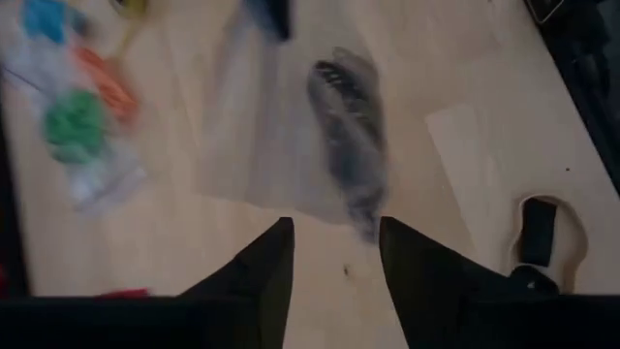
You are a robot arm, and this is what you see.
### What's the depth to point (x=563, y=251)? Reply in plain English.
Point (x=563, y=251) sits about 26.0cm away.

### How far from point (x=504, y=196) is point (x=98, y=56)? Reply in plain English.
Somewhere around 51.2cm.

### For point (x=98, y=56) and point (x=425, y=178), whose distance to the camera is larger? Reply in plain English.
Point (x=98, y=56) is deeper.

